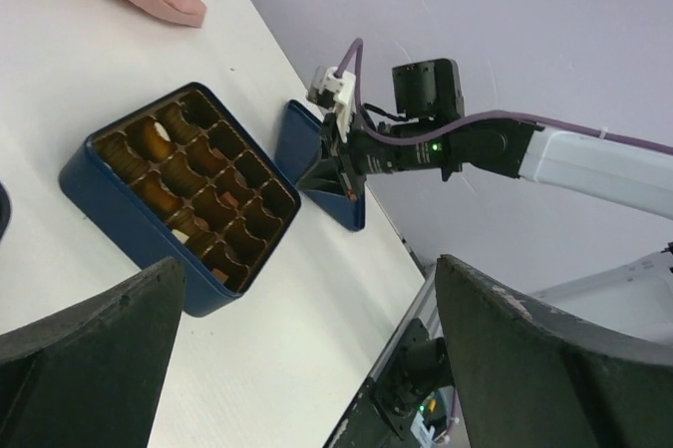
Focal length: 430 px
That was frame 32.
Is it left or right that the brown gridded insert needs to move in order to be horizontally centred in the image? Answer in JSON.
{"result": "right"}
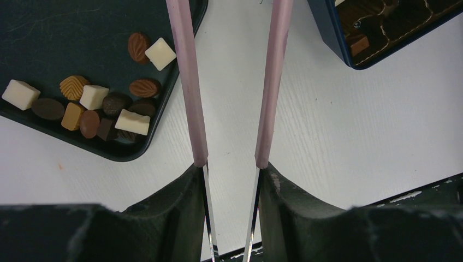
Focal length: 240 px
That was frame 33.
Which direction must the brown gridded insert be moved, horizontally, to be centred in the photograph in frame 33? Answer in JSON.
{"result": "left"}
